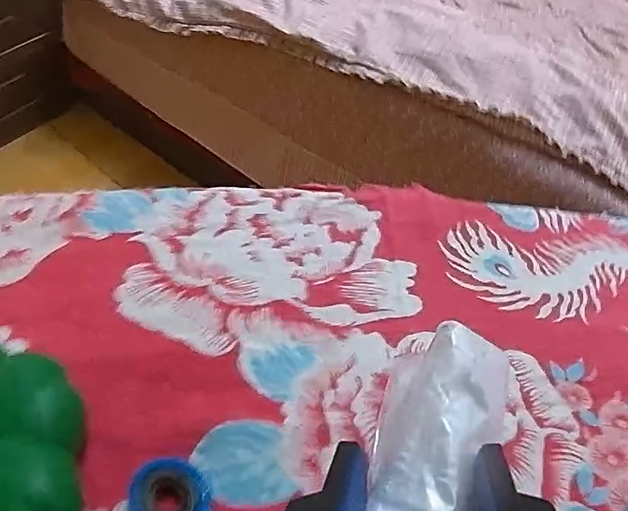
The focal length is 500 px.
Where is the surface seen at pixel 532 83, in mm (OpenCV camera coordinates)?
(282, -245, 598)

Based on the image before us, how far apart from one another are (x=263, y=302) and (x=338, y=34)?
2.029 feet

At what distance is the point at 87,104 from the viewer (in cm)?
136.8

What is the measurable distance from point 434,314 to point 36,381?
0.165 meters

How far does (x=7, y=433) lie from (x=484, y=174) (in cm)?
58.8

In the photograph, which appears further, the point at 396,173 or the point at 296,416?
the point at 396,173

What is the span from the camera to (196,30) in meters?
0.841

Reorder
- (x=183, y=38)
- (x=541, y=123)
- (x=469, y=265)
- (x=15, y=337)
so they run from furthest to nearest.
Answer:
(x=183, y=38) > (x=541, y=123) > (x=469, y=265) > (x=15, y=337)

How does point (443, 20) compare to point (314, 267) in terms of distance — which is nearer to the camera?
point (314, 267)

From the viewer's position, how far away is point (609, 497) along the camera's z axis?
14.9 cm

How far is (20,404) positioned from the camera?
0.141 meters

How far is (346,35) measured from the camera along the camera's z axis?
0.708m

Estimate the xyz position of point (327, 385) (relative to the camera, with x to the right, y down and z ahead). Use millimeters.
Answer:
(4, 49, 183)

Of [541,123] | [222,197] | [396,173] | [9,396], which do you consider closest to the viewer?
[9,396]

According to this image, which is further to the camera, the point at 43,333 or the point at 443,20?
the point at 443,20

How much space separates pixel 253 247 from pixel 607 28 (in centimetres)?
121.0

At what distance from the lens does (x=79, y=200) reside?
0.824ft

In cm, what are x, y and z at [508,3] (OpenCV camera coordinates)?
(40.6, -59.9, 97.2)

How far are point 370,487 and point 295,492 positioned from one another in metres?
0.054

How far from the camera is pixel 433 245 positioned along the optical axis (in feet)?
0.801

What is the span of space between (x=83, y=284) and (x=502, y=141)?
52.8 centimetres

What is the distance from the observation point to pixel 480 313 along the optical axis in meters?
0.215

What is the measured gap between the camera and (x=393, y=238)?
0.806 feet
